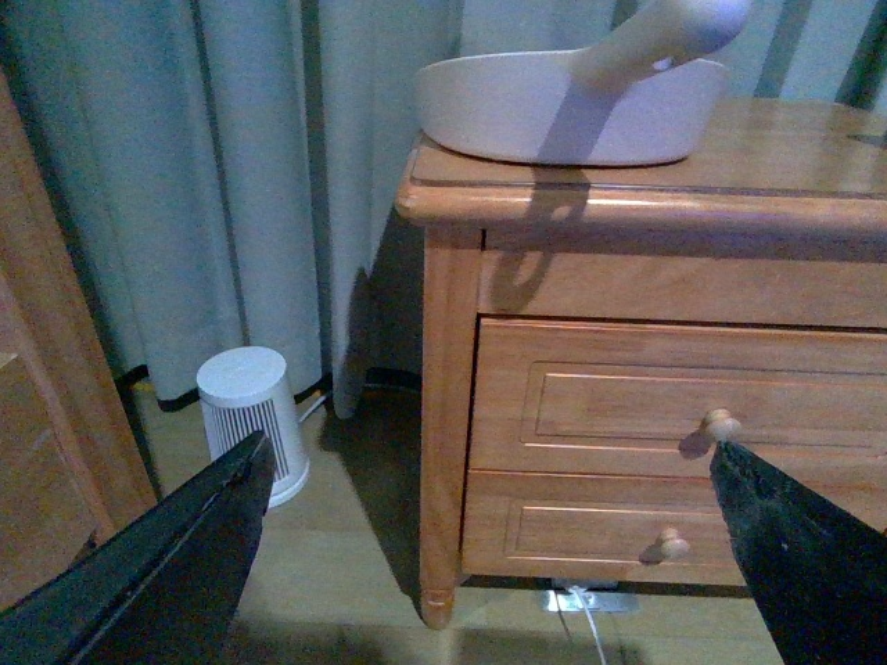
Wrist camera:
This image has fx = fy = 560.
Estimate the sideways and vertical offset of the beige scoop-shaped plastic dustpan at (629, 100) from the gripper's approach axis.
Move the gripper 10.1 cm to the right and 3.0 cm up.
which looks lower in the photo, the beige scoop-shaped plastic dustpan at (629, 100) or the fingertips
The fingertips are lower in the photo.
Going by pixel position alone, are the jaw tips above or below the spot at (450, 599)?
In the shot, the jaw tips are above the spot at (450, 599).
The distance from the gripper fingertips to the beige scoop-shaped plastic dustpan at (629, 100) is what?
My estimate: 29.1 cm.
